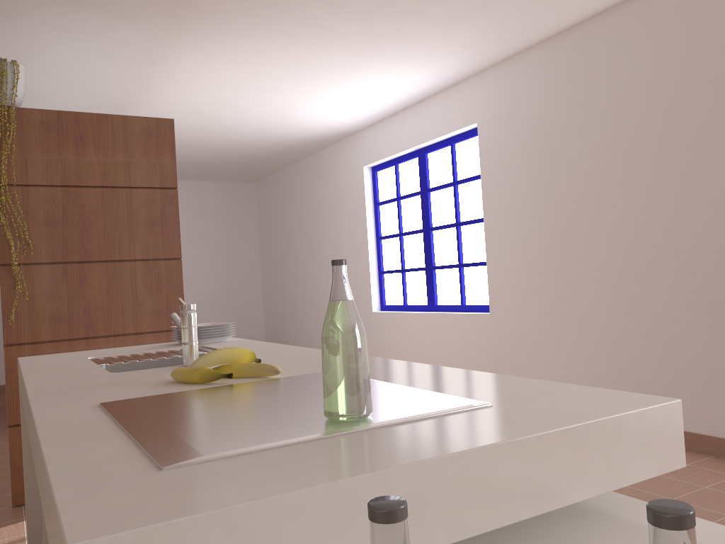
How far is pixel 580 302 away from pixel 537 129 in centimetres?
118

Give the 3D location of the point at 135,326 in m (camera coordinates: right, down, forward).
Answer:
(-1.24, 0.30, 3.42)

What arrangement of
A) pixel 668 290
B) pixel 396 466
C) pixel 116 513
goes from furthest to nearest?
pixel 668 290, pixel 396 466, pixel 116 513

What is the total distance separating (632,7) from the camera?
11.5ft

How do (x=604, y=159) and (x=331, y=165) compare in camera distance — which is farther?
(x=331, y=165)

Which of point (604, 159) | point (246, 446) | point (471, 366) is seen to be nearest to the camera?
point (246, 446)

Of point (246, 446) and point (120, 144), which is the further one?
point (120, 144)

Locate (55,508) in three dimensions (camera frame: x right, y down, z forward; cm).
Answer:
(-30, 23, 61)

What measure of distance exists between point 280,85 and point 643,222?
106 inches

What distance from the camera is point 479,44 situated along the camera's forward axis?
408 cm

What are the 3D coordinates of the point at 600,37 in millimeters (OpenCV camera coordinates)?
(1409, -1388, 3713)

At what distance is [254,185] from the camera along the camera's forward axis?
8.79m

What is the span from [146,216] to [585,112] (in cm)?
267

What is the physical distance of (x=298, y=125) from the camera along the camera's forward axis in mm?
5821

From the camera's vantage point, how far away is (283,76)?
4.45 metres

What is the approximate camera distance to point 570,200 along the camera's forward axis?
3967mm

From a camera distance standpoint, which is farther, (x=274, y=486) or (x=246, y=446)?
(x=246, y=446)

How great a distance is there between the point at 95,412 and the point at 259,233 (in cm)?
775

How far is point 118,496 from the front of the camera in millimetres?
633

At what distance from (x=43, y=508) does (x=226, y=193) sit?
26.1ft

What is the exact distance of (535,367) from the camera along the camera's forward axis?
430 centimetres

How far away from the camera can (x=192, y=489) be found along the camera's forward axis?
0.64 m

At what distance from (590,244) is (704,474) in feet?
4.76
